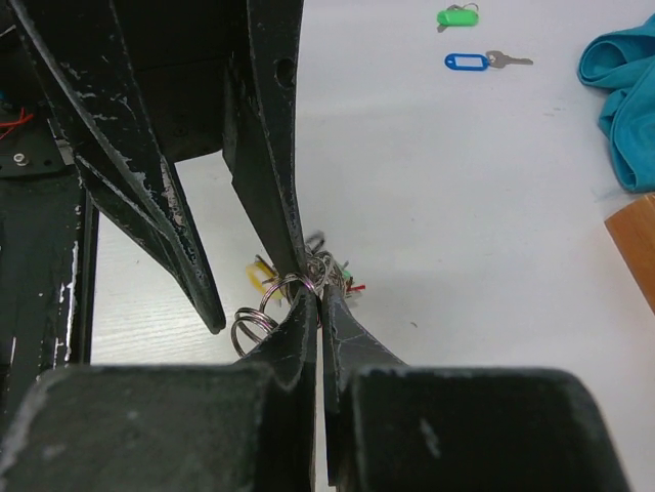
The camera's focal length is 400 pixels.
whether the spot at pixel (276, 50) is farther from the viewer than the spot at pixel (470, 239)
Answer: no
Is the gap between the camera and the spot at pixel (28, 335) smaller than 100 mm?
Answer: no
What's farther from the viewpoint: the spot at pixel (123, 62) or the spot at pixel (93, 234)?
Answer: the spot at pixel (93, 234)
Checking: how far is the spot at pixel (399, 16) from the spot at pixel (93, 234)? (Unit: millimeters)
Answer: 399 mm
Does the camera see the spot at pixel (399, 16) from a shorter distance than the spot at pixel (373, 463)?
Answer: no
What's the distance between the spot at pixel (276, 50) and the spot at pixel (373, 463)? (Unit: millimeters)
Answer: 122 mm
